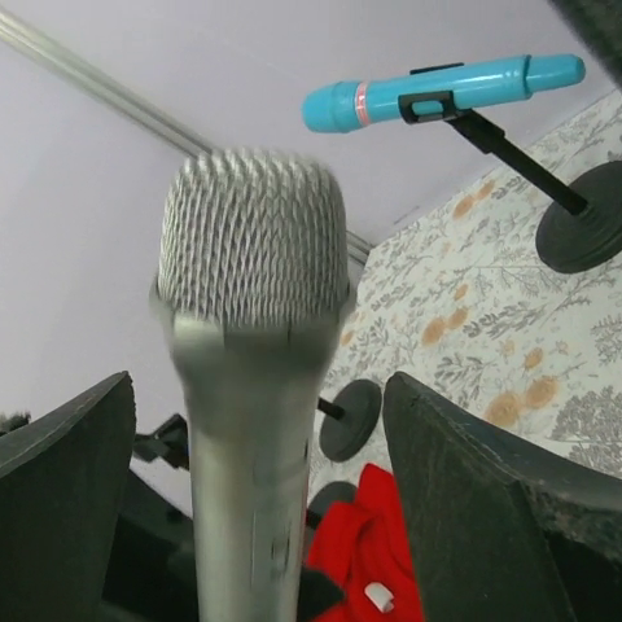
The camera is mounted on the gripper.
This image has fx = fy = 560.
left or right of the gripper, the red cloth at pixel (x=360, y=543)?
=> Right
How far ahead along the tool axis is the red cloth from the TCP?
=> About 3.7 inches
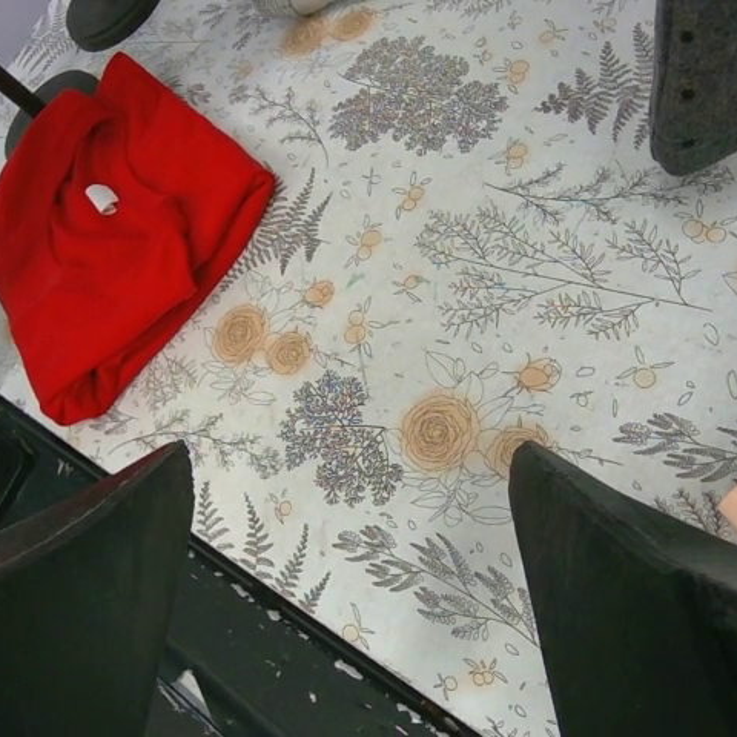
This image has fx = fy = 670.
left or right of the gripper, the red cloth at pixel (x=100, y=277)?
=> Left
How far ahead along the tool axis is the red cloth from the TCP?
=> About 9.8 inches
